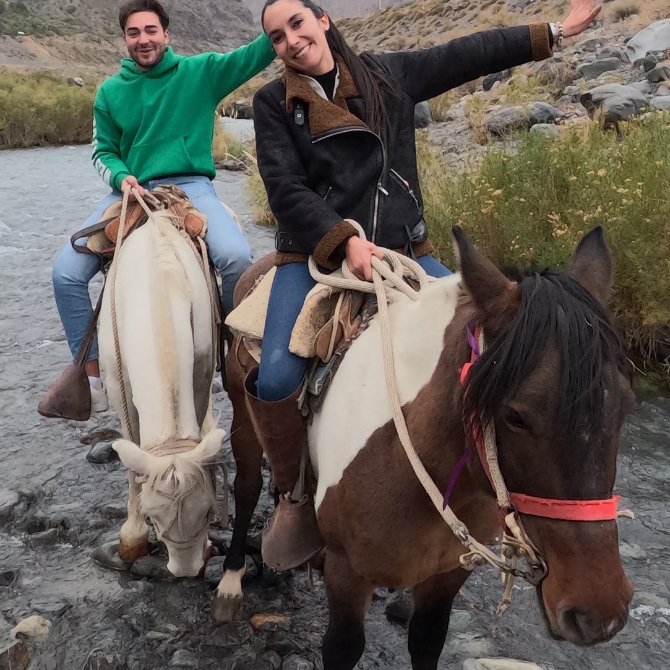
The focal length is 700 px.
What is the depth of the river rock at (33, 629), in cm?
313.3
